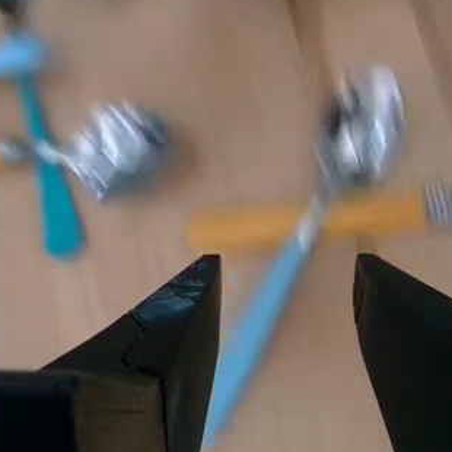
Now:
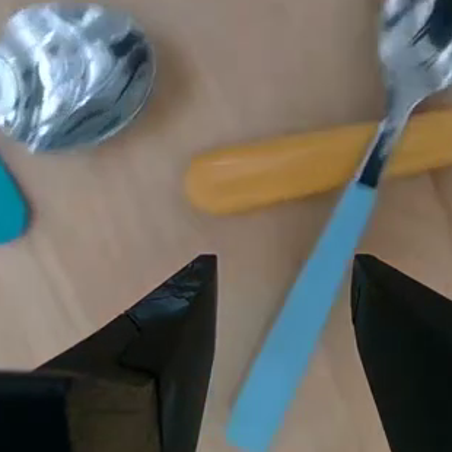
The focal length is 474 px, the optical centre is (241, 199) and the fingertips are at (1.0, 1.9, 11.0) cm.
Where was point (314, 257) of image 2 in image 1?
[259, 291]
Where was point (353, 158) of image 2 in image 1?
[294, 221]
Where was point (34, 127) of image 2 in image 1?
[97, 182]
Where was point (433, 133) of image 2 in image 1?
[349, 207]
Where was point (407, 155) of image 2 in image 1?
[331, 222]
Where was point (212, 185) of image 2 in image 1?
[201, 232]
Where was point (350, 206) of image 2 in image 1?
[287, 258]
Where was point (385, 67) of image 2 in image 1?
[318, 160]
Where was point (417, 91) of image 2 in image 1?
[337, 176]
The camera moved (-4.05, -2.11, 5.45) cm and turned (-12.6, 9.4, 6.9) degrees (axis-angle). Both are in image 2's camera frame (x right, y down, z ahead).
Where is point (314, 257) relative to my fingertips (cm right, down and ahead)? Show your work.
In image 1: (259, 291)
Lens distortion: small
With the camera's turn undone = (259, 291) rotated by (12.6, -9.4, -6.9) degrees = (186, 188)
Disparity in x = 186 − 314 = -128 px
Pixels from centre = 186 − 241 = -55 px
Depth = (focal length × move right − pixels from centre × move ahead) / disparity = (474 × (-4.05) − (-55) × 5.45) / (-128) = (-1919.7 − (-299.75)) / (-128) = -1619.95 / (-128) = 12.7 cm
Right of the camera = (x − centre x) × depth / focal length = (314 − 241) × 12.7 / 474 = 2.0 cm
Down from the camera = (y − centre y) × depth / focal length = (257 − 199) × 12.7 / 474 = 1.6 cm
Offset = (right, down, depth) − fingertips = (2.0, 1.6, 12.7) − (1.0, 1.9, 11.0) = (1.0, -0.3, 1.7) cm
Between the fingers? no
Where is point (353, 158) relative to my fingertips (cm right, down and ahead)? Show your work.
In image 1: (294, 221)
Lens distortion: small
With the camera's turn undone = (294, 221) rotated by (12.6, -9.4, -6.9) degrees = (212, 114)
Disparity in x = 212 − 353 = -141 px
Pixels from centre = 212 − 241 = -29 px
Depth = (focal length × move right − pixels from centre × move ahead) / disparity = (474 × (-4.05) − (-29) × 5.45) / (-141) = (-1919.7 − (-158.05)) / (-141) = -1761.65 / (-141) = 12.5 cm
Right of the camera = (x − centre x) × depth / focal length = (353 − 241) × 12.5 / 474 = 3.0 cm
Down from the camera = (y − centre y) × depth / focal length = (158 − 199) × 12.5 / 474 = -1.1 cm
Offset = (right, down, depth) − fingertips = (3.0, -1.1, 12.5) − (1.0, 1.9, 11.0) = (2.0, -3.0, 1.5) cm
Between the fingers? no
